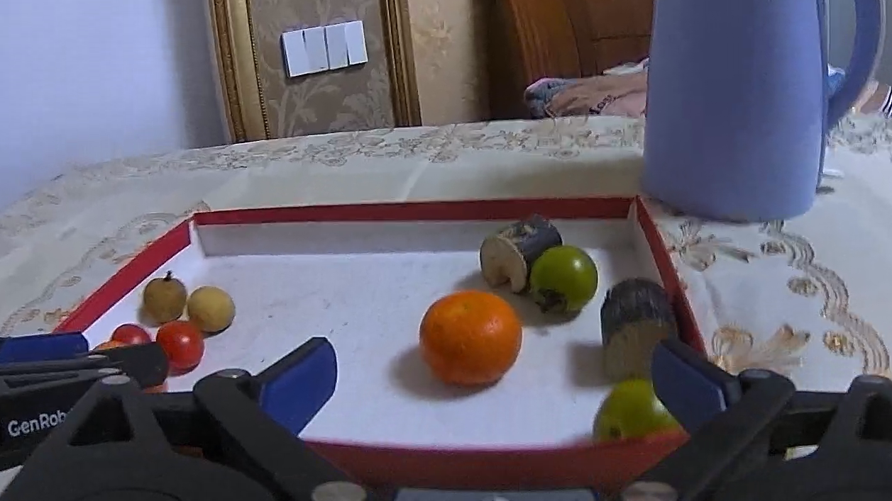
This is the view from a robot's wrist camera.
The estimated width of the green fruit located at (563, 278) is 3.3 centimeters.
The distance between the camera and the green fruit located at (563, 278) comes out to 25.3 centimeters.
